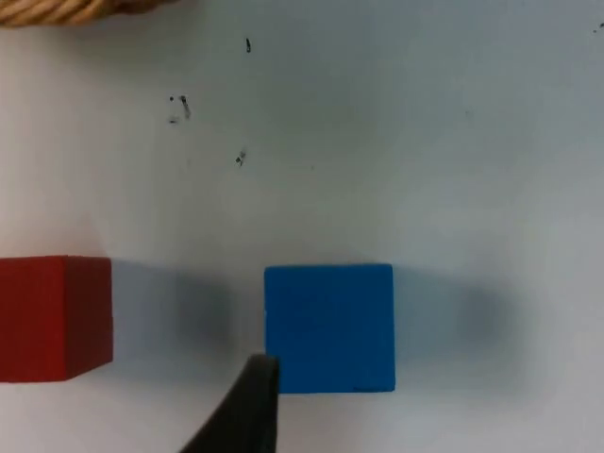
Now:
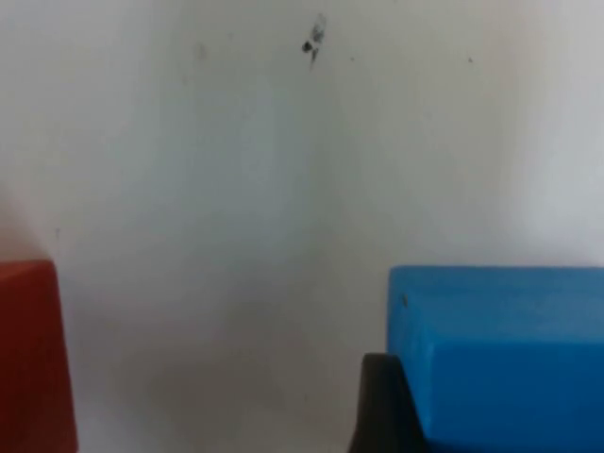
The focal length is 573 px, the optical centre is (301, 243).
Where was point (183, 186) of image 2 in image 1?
[178, 222]
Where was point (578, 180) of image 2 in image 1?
[365, 223]
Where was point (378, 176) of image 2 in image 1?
[273, 219]
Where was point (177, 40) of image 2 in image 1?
[180, 155]
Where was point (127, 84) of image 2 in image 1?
[155, 174]
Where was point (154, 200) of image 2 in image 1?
[163, 229]
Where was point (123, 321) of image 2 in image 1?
[143, 290]
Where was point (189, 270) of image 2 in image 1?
[178, 264]
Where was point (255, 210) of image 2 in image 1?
[213, 235]
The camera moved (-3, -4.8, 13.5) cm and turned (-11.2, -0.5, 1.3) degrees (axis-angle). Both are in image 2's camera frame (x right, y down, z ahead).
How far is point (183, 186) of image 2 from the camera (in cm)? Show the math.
In image 1: (178, 222)
Lens distortion: small
Without the rotation = (178, 222) rotated by (11.2, 0.5, -1.3) degrees = (178, 111)
Parallax in y = 111 − 186 = -75 px
Pixels from centre = 111 − 243 = -132 px
Depth = (focal length × move down − pixels from centre × move ahead) ÷ parallax = (573 × (-4.8) − (-132) × 13.5) ÷ (-75) = (-2750.4 − (-1782)) ÷ (-75) = -968.4 ÷ (-75) = 12.9 cm
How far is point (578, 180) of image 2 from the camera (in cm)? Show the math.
In image 1: (365, 223)
Lens distortion: small
Without the rotation = (365, 223) rotated by (11.2, 0.5, -1.3) degrees = (370, 107)
Parallax in x = 370 − 578 = -208 px
Pixels from centre = 370 − 301 = 69 px
Depth = (focal length × move right − pixels from centre × move ahead) ÷ parallax = (573 × (-3) − 69 × 13.5) ÷ (-208) = (-1719 − 931.5) ÷ (-208) = -2650.5 ÷ (-208) = 12.7 cm
